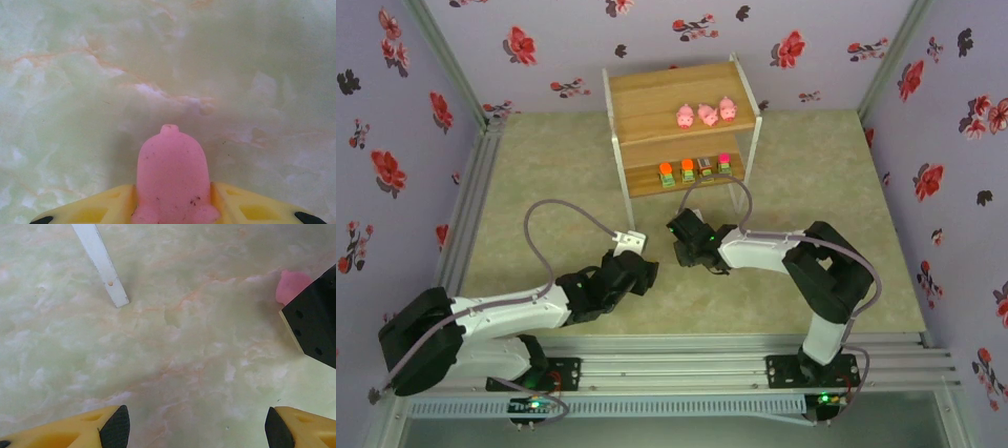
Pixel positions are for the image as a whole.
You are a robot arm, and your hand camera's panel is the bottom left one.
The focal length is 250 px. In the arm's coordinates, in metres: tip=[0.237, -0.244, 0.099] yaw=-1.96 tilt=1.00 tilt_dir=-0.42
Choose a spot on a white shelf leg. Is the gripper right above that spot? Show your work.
White shelf leg: pixel (90, 239)
Where the gripper would land: (192, 425)
Gap right in the picture ~ -0.063 m
Gap up in the picture ~ 0.090 m
Picture right, in the arm's axes = (cos(yaw), sin(yaw)) = (cos(-1.96), sin(-1.96)) = (-0.379, -0.925)
Picture up, in the arm's axes = (-sin(yaw), cos(yaw)) = (0.925, -0.379)
Move = gap right * picture right + gap up * picture up = -0.063 * (-0.379, -0.925) + 0.090 * (0.925, -0.379) = (0.107, 0.024) m
Target = tip + move = (0.237, -0.244) + (0.107, 0.024) = (0.344, -0.220) m
Distance to move = sqrt(0.107**2 + 0.024**2) = 0.110 m
Lined up (within 0.02 m)? 0.110 >= 0.02, so no
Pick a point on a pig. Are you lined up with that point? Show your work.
Pig: pixel (290, 286)
Where the gripper would land: (192, 425)
Gap right in the picture ~ 0.077 m
Gap up in the picture ~ 0.104 m
Picture right, in the arm's axes = (cos(yaw), sin(yaw)) = (cos(-1.96), sin(-1.96)) = (-0.379, -0.925)
Picture up, in the arm's axes = (-sin(yaw), cos(yaw)) = (0.925, -0.379)
Move = gap right * picture right + gap up * picture up = 0.077 * (-0.379, -0.925) + 0.104 * (0.925, -0.379) = (0.067, -0.111) m
Target = tip + move = (0.237, -0.244) + (0.067, -0.111) = (0.304, -0.355) m
Distance to move = sqrt(0.067**2 + (-0.111)**2) = 0.130 m
Lined up (within 0.02 m)? 0.130 >= 0.02, so no
